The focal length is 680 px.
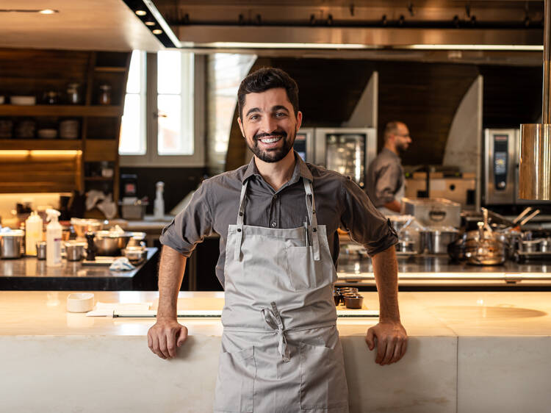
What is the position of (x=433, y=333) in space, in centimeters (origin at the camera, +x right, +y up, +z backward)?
(53, -43, -229)

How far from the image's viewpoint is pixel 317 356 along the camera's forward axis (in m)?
1.97

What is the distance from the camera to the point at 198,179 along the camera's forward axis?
8797 mm

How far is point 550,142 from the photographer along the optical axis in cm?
234

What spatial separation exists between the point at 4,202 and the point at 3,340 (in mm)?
5343

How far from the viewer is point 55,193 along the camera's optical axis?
736cm

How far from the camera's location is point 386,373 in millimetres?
2273

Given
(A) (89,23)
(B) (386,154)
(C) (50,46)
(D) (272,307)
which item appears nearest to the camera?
(D) (272,307)

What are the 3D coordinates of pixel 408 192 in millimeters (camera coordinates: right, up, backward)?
(1564, 168, -7938)

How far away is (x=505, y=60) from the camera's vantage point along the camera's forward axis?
16.4 ft

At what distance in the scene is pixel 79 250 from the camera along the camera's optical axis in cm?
445

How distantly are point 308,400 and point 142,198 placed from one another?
22.6 ft

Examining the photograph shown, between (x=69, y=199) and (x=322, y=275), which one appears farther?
(x=69, y=199)

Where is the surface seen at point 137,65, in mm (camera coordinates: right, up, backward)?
(-1789, 1827, -8789)

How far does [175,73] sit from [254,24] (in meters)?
5.22

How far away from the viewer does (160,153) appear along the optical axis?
29.2 feet

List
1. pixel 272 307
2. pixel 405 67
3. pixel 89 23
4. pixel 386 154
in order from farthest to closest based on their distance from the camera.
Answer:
pixel 405 67
pixel 386 154
pixel 89 23
pixel 272 307

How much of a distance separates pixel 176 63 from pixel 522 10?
220 inches

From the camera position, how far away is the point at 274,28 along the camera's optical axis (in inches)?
151

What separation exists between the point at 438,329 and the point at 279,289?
69 centimetres

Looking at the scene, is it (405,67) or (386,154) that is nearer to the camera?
(386,154)

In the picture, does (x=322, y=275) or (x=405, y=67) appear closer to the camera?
(x=322, y=275)

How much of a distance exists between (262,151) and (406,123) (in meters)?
6.53
